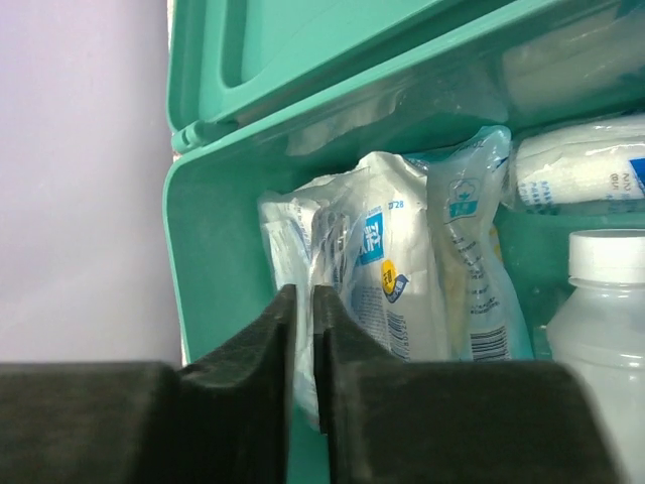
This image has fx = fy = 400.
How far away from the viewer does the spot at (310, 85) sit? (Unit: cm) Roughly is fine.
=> 11cm
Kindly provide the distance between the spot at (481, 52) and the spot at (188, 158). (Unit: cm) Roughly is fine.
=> 11cm
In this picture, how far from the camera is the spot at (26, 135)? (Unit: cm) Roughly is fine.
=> 35cm
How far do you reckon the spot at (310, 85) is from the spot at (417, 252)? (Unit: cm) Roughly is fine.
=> 7cm
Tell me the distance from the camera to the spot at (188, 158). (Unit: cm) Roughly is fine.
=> 15cm
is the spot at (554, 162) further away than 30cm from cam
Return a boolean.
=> false
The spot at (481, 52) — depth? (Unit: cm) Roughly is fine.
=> 8cm
